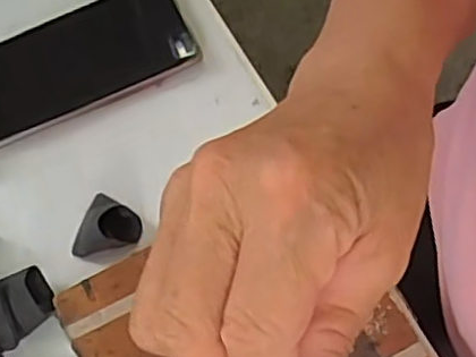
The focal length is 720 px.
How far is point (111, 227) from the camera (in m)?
0.43
